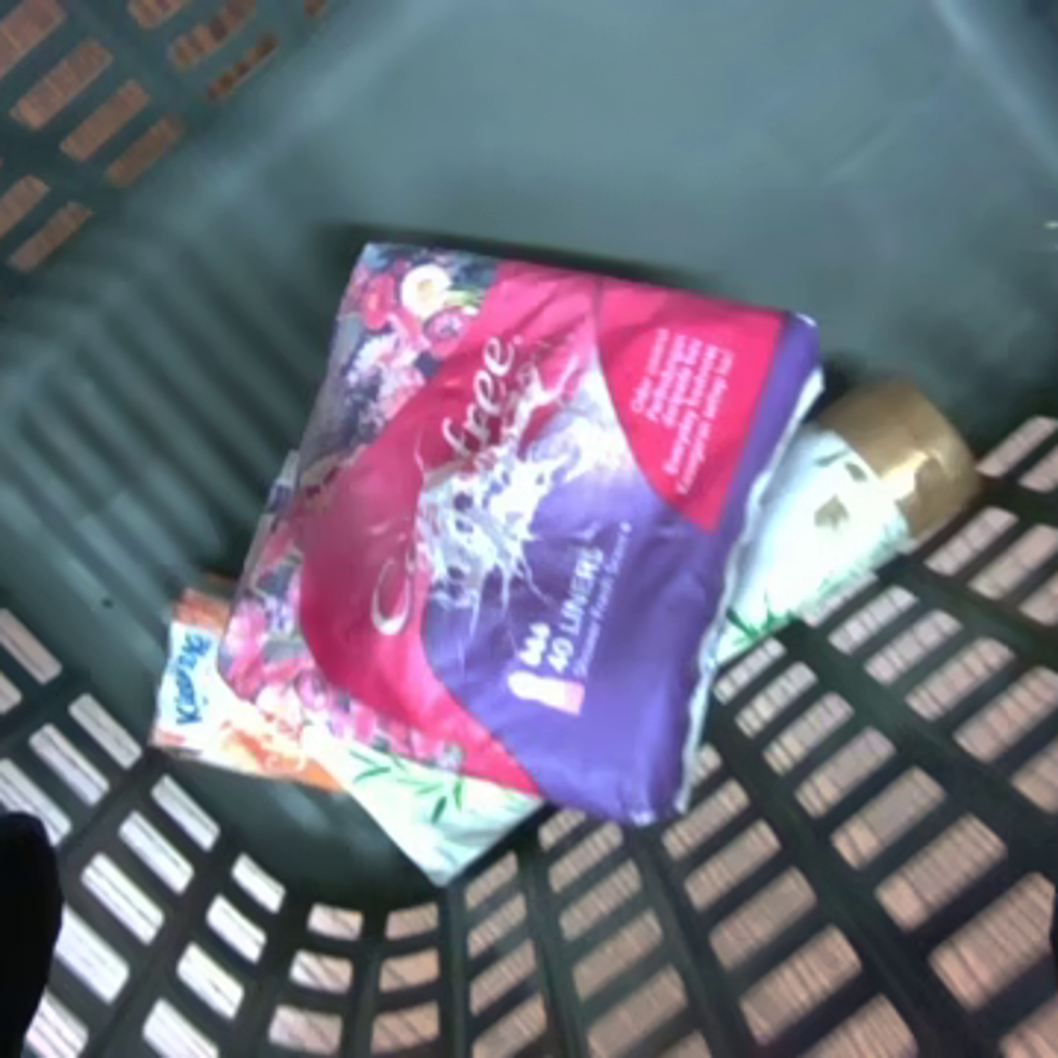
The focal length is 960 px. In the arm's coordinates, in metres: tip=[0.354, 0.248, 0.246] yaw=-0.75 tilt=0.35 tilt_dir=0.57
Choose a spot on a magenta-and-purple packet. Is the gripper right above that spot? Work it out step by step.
Magenta-and-purple packet: pixel (524, 530)
Where the gripper would land: (489, 608)
Error right in the picture ≈ 0.008 m
Error up in the picture ≈ 0.018 m
Picture right, in the arm's axes = (cos(yaw), sin(yaw)) = (cos(-0.75), sin(-0.75)) = (0.732, -0.682)
Picture up, in the arm's axes = (-sin(yaw), cos(yaw)) = (0.682, 0.732)
Move = error right * picture right + error up * picture up = 0.008 * (0.732, -0.682) + 0.018 * (0.682, 0.732) = (0.018, 0.008) m
New position = tip + move = (0.354, 0.248) + (0.018, 0.008) = (0.372, 0.256) m
Distance to move = sqrt(0.018^2 + 0.008^2) = 0.01970 m
Lined up (within 0.02 m)? 0.01970 < 0.02, so yes
